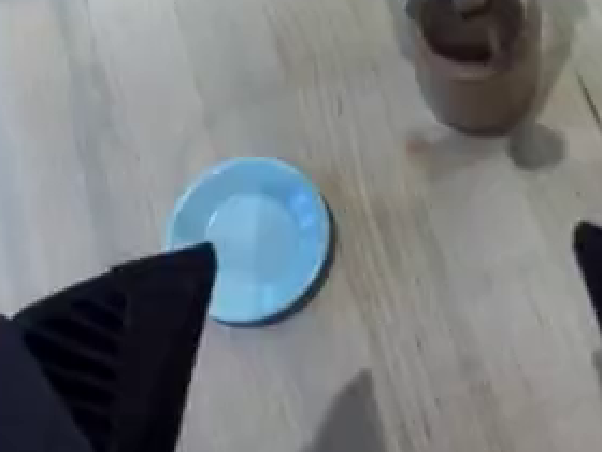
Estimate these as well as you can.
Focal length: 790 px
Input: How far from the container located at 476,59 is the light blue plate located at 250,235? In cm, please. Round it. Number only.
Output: 14
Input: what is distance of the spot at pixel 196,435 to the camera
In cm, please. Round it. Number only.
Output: 36
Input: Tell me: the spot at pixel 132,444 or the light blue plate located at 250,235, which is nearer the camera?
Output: spot at pixel 132,444
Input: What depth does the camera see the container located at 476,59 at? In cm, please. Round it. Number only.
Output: 32
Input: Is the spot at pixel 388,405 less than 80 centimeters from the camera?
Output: yes
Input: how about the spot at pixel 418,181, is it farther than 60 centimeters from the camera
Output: no
